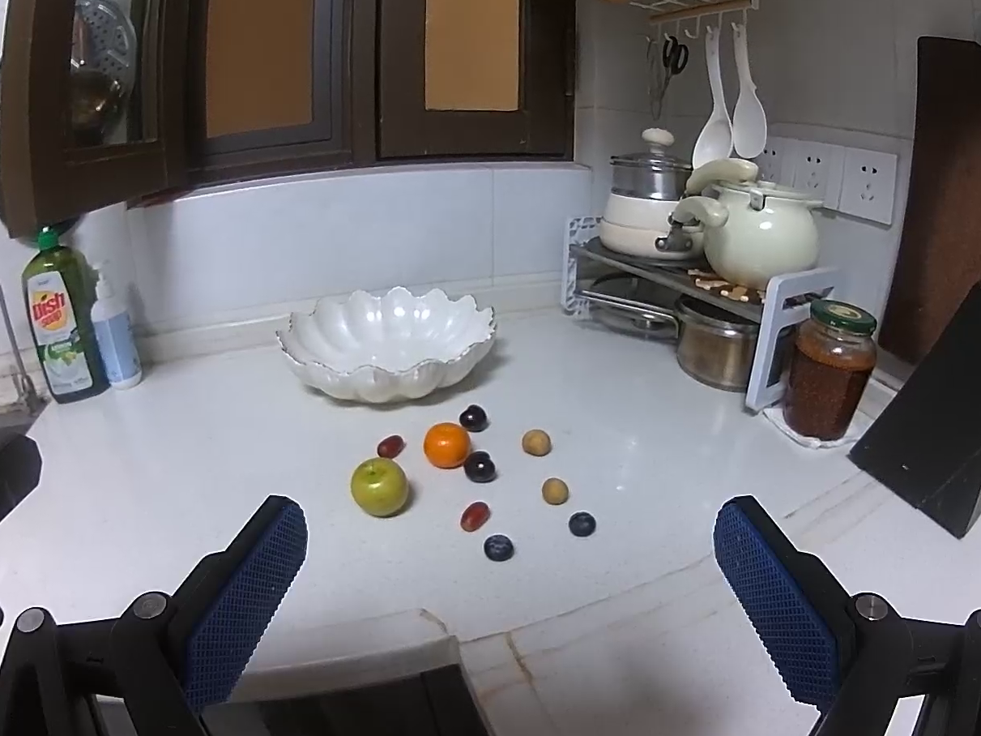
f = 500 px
If the green apple and the jar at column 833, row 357 were accidentally swapped, on which side of the green apple would the jar then be, right or left?
Left

If a gradient fades the image to black at its bottom edge, which of the jar or the green apple would be dimmed more?
The green apple

If a divider were set up midway between the jar and the green apple, which compartment would the green apple end up in, from the camera's view: right or left?
Left

